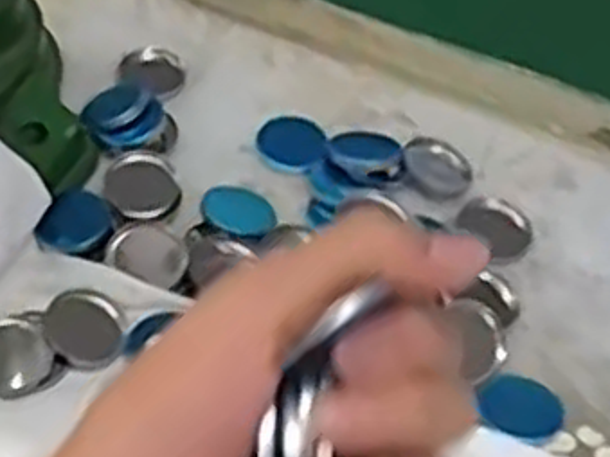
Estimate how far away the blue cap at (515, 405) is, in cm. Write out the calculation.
Edge pixels: (477, 392), (564, 422)
Physical size ≈ 3.4 cm
Size in the image = sqrt((564 - 477)^2 + (422 - 392)^2) = 92 px
Focal length ≈ 1140 px
Depth = focal length * physical size / size in the image = 1140 * 3.4 / 92 = 42.1 cm
